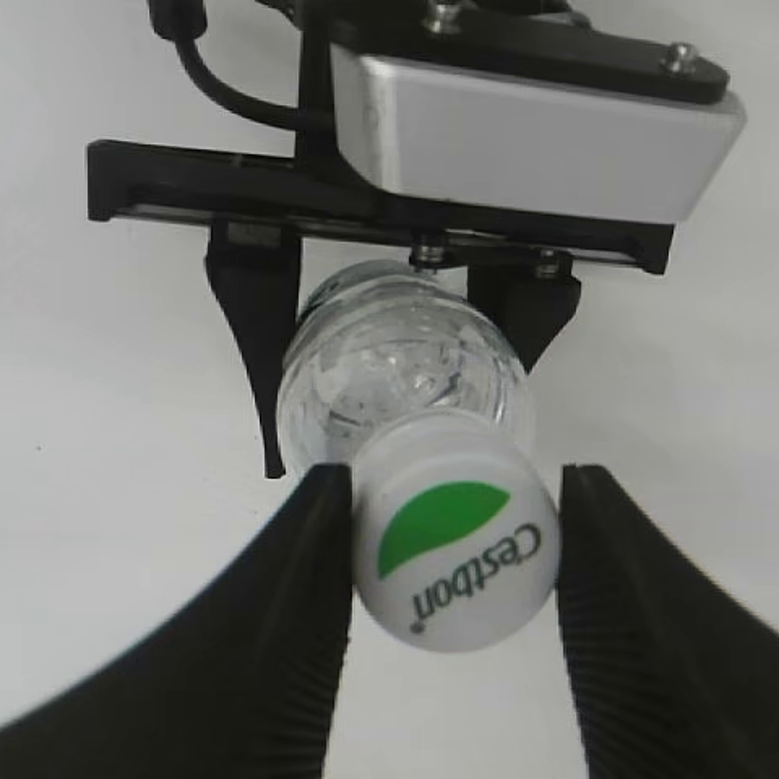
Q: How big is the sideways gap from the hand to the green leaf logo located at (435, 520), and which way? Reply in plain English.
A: Approximately 0.003 m to the left.
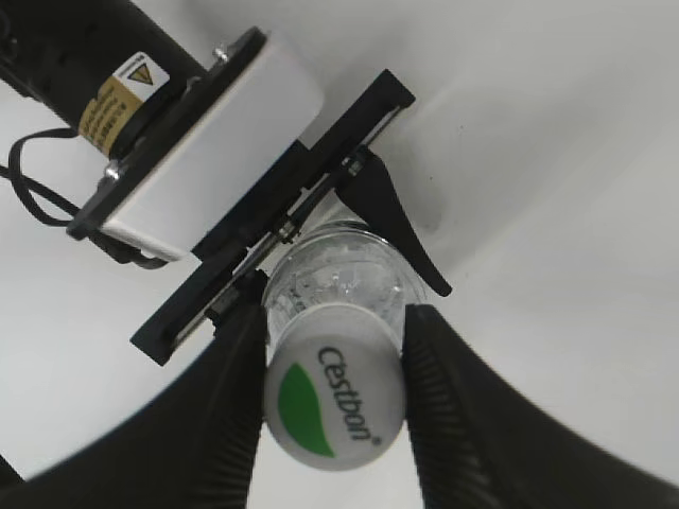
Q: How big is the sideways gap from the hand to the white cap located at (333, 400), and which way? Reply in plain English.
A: Approximately 0.001 m to the left.
